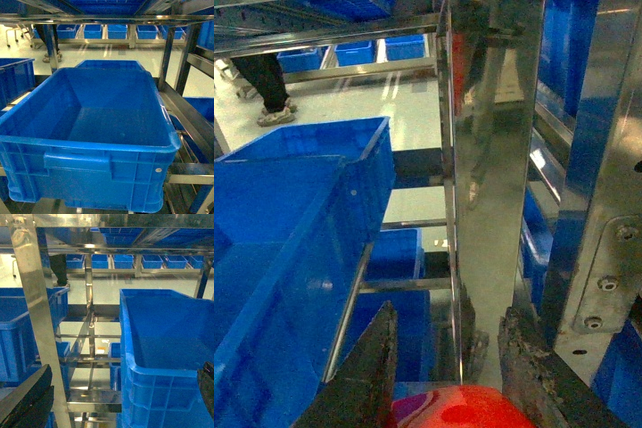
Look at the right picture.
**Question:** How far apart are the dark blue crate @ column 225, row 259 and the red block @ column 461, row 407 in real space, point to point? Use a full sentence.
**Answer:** From the dark blue crate @ column 225, row 259 to the red block @ column 461, row 407 it is 65.1cm.

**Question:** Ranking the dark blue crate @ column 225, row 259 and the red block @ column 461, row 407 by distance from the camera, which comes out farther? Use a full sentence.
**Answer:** Comparing the dark blue crate @ column 225, row 259 with the red block @ column 461, row 407, the object at greater depth is the dark blue crate.

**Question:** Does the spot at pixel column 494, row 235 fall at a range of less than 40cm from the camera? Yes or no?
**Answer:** yes

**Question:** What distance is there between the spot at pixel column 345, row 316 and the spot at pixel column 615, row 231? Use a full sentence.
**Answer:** The vector from the spot at pixel column 345, row 316 to the spot at pixel column 615, row 231 has a length of 36.2cm.

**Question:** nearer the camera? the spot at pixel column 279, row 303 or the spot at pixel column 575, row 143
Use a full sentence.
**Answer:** Between the spot at pixel column 279, row 303 and the spot at pixel column 575, row 143, the one that comes first in depth is the spot at pixel column 575, row 143.

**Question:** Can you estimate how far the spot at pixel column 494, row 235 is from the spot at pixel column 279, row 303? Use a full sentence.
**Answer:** The spot at pixel column 279, row 303 and the spot at pixel column 494, row 235 sit about 21.0cm from each other.

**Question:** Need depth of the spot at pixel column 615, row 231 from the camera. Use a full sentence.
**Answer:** The spot at pixel column 615, row 231 has a depth from the camera of 25.1cm.

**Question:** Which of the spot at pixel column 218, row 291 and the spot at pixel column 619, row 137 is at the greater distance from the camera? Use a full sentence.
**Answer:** Of the spot at pixel column 218, row 291 and the spot at pixel column 619, row 137, the camera is farther from the spot at pixel column 218, row 291.

